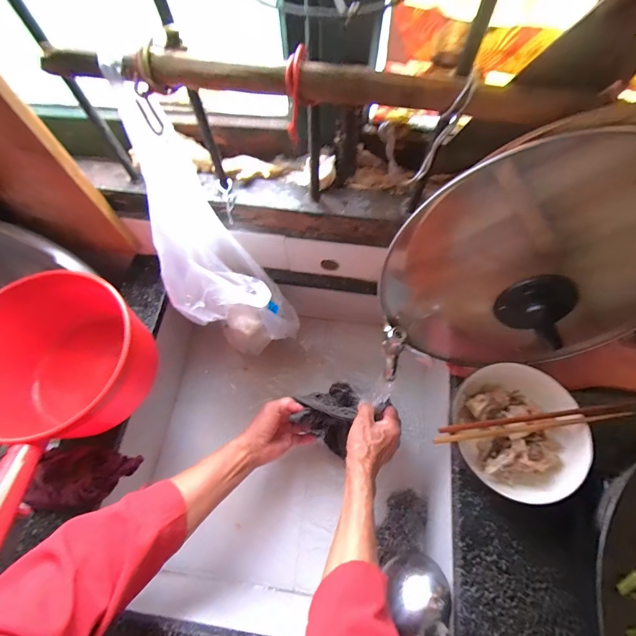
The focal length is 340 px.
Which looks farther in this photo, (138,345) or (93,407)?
(138,345)

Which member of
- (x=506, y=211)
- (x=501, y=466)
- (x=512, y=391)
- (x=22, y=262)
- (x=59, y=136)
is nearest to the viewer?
(x=506, y=211)

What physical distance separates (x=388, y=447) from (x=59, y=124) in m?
0.531

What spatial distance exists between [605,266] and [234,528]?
2.051 ft

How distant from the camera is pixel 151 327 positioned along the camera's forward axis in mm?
510

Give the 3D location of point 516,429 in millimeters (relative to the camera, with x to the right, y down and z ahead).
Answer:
(236, 132, 400)

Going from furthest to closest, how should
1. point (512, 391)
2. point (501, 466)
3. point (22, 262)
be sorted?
1. point (22, 262)
2. point (512, 391)
3. point (501, 466)

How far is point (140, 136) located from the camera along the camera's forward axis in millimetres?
290

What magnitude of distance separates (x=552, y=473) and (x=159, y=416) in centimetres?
60.1

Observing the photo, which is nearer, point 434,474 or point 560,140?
point 560,140

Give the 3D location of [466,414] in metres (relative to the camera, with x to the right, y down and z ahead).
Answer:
(0.195, 0.127, 0.443)

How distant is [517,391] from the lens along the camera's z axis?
0.431 metres

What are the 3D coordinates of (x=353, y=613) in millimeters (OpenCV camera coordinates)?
(33, 274, 312)

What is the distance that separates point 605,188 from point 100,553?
53.3 cm

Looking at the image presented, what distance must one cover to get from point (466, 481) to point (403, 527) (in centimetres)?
16.9

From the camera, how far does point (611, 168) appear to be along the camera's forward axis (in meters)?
0.268

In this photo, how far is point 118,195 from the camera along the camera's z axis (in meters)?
0.407

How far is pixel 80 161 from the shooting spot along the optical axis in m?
0.373

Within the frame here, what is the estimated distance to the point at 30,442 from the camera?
1.063ft

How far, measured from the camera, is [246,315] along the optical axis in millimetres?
479

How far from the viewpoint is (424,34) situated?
0.315 m

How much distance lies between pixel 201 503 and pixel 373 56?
51.3cm

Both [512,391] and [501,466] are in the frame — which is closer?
[501,466]
